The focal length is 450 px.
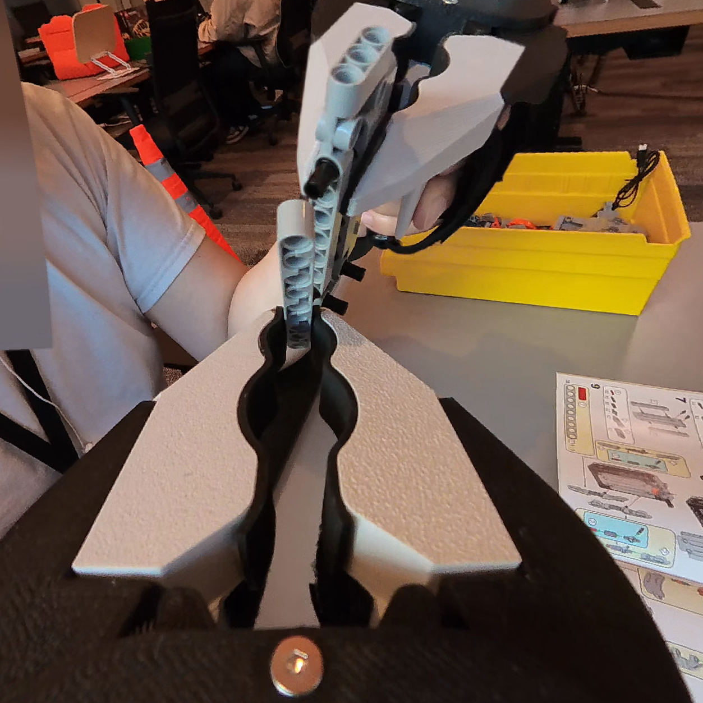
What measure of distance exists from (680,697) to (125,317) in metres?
0.434

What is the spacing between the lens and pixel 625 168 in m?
0.605

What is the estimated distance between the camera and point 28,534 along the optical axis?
63 millimetres

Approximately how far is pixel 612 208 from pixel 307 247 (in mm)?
649

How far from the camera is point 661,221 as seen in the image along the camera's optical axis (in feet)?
1.717

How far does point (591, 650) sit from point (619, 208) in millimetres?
690

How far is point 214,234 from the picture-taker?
5.098 ft

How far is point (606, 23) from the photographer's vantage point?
1.329 meters

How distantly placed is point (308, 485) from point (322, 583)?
0.085m

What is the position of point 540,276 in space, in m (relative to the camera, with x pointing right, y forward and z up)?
(0.200, 0.520, 0.083)

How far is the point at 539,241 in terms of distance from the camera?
0.487m

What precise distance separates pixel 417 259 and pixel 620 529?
1.097 feet

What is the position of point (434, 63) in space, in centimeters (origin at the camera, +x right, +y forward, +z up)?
(2.6, 15.7, 9.8)

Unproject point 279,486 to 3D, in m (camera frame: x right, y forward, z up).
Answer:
(-0.068, 0.395, -0.119)

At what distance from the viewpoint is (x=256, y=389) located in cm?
9.9

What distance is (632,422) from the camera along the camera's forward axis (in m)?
0.418

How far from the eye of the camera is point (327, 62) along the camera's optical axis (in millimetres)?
136
